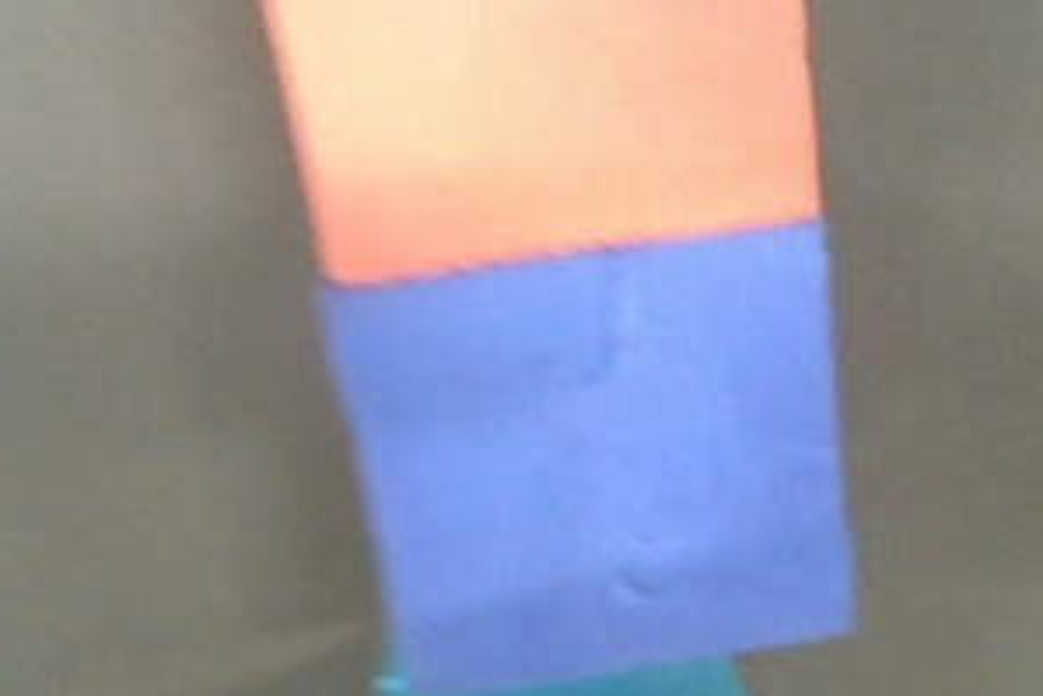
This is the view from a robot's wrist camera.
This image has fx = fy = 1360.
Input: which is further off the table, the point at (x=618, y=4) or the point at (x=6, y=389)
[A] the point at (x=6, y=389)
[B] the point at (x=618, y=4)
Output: B
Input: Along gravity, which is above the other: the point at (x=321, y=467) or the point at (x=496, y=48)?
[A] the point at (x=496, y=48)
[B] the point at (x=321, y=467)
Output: A
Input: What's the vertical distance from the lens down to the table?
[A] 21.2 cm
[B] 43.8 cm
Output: A
